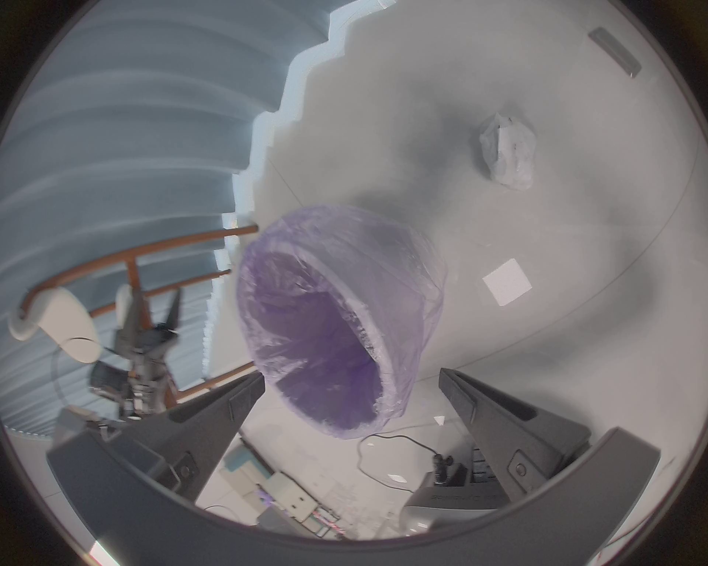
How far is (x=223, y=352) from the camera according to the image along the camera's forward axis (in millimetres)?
1120

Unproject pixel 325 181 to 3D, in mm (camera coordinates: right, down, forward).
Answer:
(-61, -216, 379)

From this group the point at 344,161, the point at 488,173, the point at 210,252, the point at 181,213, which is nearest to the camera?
the point at 488,173

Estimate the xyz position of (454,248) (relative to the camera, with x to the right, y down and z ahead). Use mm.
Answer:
(159, -54, 280)

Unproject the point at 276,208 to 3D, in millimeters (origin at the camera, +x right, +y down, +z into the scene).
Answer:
(-214, -207, 492)

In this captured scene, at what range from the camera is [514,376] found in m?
0.254

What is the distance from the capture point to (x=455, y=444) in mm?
347

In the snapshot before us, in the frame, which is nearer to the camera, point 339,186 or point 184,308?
point 339,186

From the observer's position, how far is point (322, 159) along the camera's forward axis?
0.368m

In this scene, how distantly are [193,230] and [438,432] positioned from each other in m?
1.009

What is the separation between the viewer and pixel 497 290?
0.826 ft

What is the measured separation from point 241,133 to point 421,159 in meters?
0.508

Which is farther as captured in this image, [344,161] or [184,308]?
[184,308]

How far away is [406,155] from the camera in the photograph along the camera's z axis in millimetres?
278

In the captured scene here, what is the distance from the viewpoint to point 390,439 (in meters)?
0.467

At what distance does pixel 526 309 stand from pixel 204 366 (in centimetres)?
260.7

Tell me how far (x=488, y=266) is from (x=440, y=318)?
0.386 feet

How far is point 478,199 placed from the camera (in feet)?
0.778

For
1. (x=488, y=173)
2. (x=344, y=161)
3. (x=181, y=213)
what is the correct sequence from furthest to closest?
(x=181, y=213) > (x=344, y=161) > (x=488, y=173)

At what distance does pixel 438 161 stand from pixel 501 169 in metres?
0.097

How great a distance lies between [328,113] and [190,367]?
2344mm

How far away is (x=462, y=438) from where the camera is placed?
334mm
